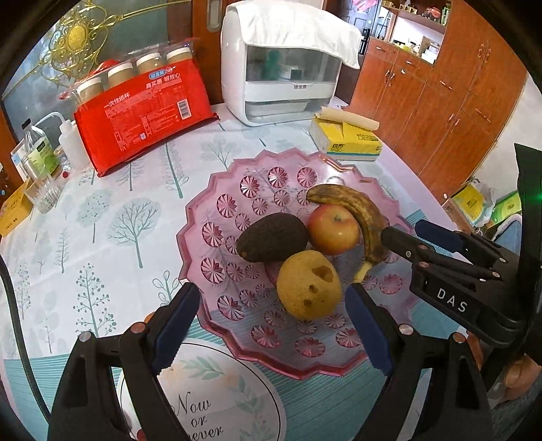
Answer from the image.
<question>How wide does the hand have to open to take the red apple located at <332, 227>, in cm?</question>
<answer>about 6.0 cm</answer>
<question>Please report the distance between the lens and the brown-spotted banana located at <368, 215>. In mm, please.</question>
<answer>about 238 mm</answer>
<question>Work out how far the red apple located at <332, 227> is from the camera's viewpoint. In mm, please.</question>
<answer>about 229 mm</answer>
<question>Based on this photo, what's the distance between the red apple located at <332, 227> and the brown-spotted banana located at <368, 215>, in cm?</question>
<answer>about 5.4 cm</answer>
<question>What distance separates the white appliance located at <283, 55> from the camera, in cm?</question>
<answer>about 30.4 cm</answer>
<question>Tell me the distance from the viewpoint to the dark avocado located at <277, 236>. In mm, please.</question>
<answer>about 222 mm</answer>
